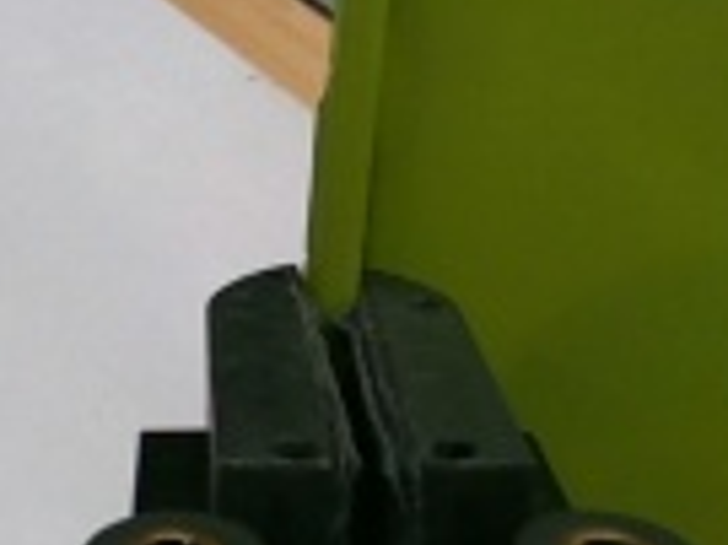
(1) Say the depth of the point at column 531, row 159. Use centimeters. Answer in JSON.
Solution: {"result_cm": 10.6}
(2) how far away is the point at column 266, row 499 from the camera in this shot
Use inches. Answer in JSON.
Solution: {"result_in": 2.9}
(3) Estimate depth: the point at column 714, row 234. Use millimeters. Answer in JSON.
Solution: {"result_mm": 109}
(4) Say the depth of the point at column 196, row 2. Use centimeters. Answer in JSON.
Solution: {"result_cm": 54.6}
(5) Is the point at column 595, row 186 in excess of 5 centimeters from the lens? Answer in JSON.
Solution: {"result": true}
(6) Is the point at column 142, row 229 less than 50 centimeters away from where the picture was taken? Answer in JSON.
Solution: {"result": true}
